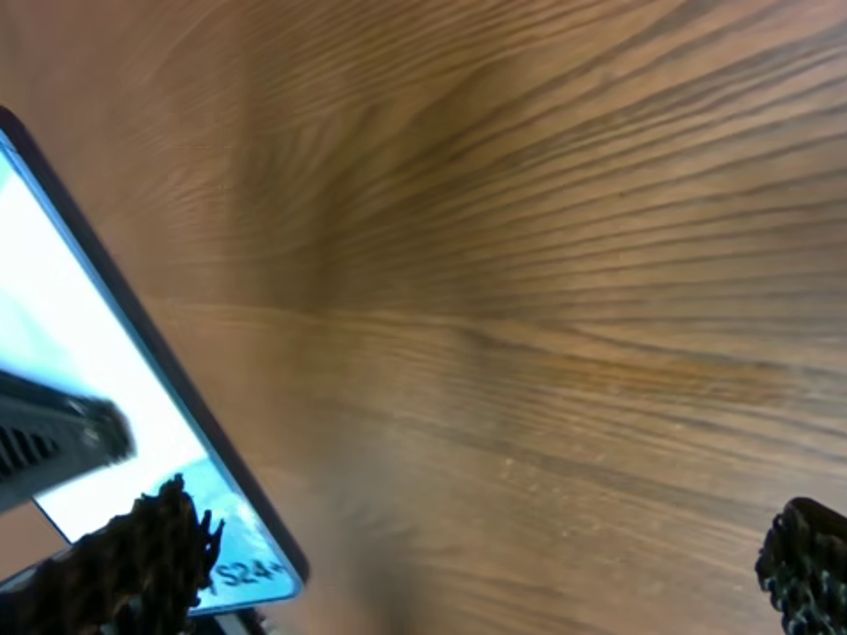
Operator: Tell me which way, left or right, the TCP should go for the phone @ x=44, y=318.
Robot: left
Operator: How far must the jaws travel forward to reach the level of the phone @ x=44, y=318? In inches, please.
Robot: 2.3
Operator: In the eye-in-hand camera, how far vertically is the phone @ x=44, y=318 from the gripper's approach line? In inches, please. Count up as positive.
Robot: +0.4
